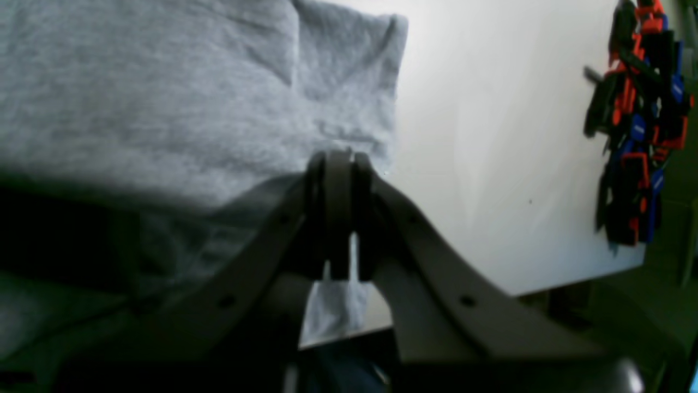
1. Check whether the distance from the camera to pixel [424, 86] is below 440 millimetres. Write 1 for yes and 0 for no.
1
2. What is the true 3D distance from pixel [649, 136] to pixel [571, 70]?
Approx. 205 millimetres
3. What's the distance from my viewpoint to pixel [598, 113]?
Approx. 414 millimetres
